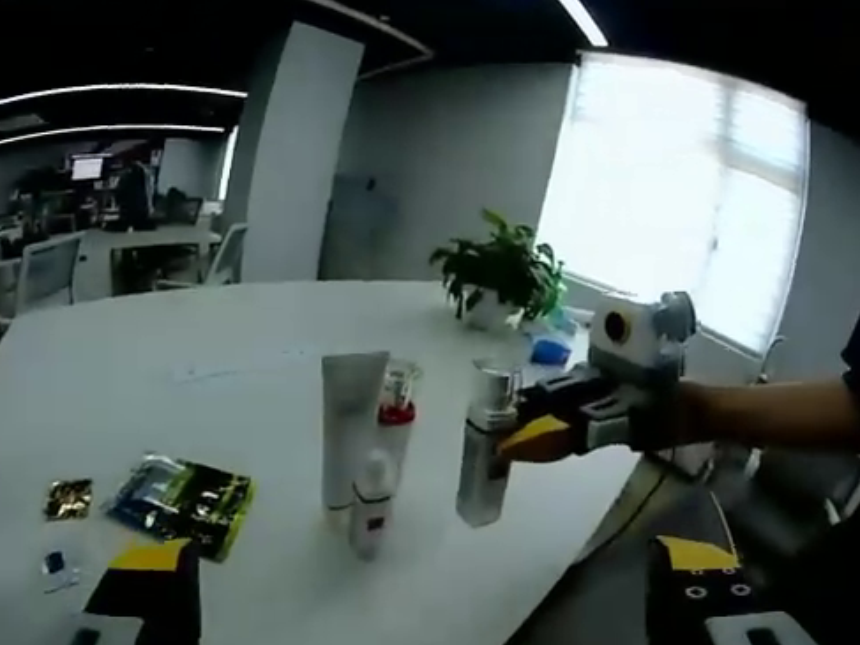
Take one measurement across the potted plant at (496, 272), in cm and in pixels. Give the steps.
Real size ≈ 31.3 cm
Opposite edges: (468, 238), (533, 318)
Apparent size = √((533 − 468)² + (318 − 238)²) = 103 px
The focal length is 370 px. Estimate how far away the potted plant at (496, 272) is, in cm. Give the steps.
Distance from the camera = focal length × real size / apparent size = 370 × 31.3 / 103 = 112.4 cm
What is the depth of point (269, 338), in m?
0.745
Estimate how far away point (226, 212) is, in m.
2.697
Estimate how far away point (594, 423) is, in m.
0.229
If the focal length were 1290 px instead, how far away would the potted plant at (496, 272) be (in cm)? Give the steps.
Distance from the camera = focal length × real size / apparent size = 1290 × 31.3 / 103 = 392.0 cm
